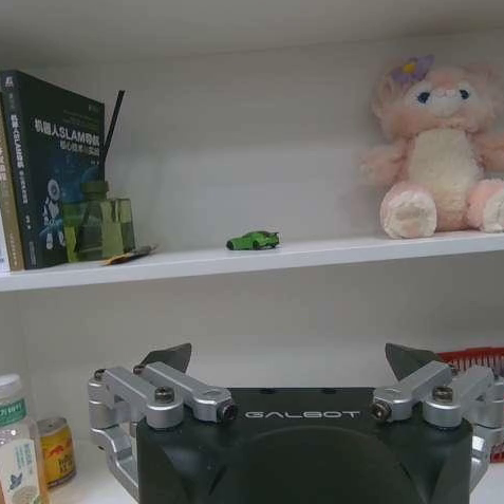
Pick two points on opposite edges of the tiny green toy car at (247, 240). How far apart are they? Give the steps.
Physical size: about 7.6 cm
Opposite edges: (227, 240), (279, 240)
Size in the image = 279 - 227 = 52 px
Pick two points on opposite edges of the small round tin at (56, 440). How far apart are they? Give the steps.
Physical size: about 9.9 cm
Opposite edges: (53, 417), (62, 483)
Size in the image = sqrt((62 - 53)^2 + (483 - 417)^2) = 67 px
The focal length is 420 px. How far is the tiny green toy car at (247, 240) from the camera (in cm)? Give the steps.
Distance from the camera = focal length * physical size / size in the image = 420 * 7.6 / 52 = 61.4 cm
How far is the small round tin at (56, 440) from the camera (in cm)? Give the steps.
Distance from the camera = focal length * physical size / size in the image = 420 * 9.9 / 67 = 62.1 cm
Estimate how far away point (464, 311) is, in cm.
75.3
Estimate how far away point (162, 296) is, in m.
0.749
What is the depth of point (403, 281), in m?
0.746
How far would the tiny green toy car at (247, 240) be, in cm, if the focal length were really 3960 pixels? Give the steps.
Distance from the camera = focal length * physical size / size in the image = 3960 * 7.6 / 52 = 578.8 cm
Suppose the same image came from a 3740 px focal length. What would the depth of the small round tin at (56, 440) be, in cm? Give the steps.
Distance from the camera = focal length * physical size / size in the image = 3740 * 9.9 / 67 = 552.6 cm
